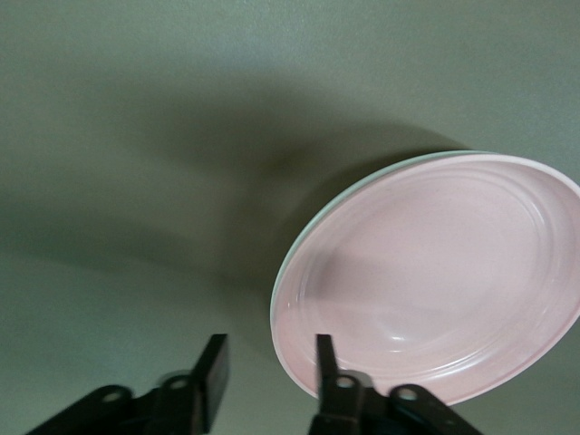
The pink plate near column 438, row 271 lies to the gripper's right.
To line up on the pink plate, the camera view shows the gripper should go up.
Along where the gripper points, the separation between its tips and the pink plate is 6.1 cm.
